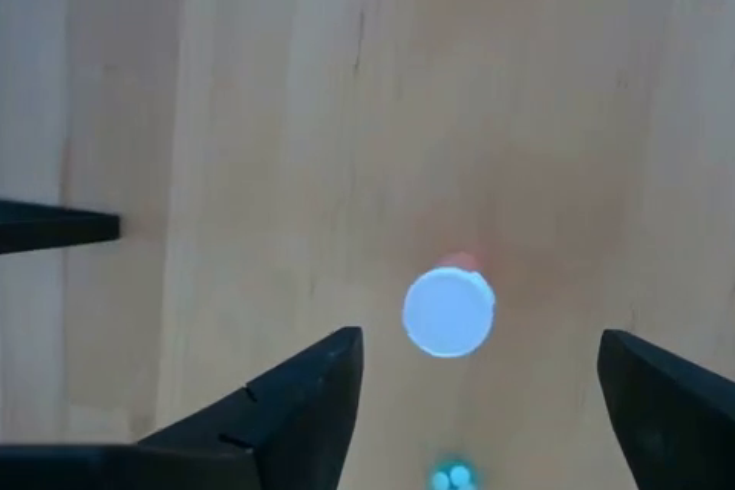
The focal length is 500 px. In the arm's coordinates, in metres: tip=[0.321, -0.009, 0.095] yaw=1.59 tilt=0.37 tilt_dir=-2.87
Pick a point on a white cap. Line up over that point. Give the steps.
White cap: pixel (450, 311)
Where the gripper would land: (482, 338)
Error right in the image ~ -0.009 m
Error up in the image ~ 0.007 m
Image right, in the arm's axes = (cos(yaw), sin(yaw)) = (cos(1.59), sin(1.59)) = (-0.019, 1.000)
Image up, in the arm's axes = (-sin(yaw), cos(yaw)) = (-1.000, -0.019)
Move = error right * image right + error up * image up = -0.009 * (-0.019, 1.000) + 0.007 * (-1.000, -0.019) = (-0.007, -0.009) m
Target = tip + move = (0.321, -0.009) + (-0.007, -0.009) = (0.314, -0.018) m
Distance to move = sqrt((-0.007)**2 + (-0.009)**2) = 0.011 m
Lined up to begin with (within 0.02 m)? 0.011 < 0.02, so yes
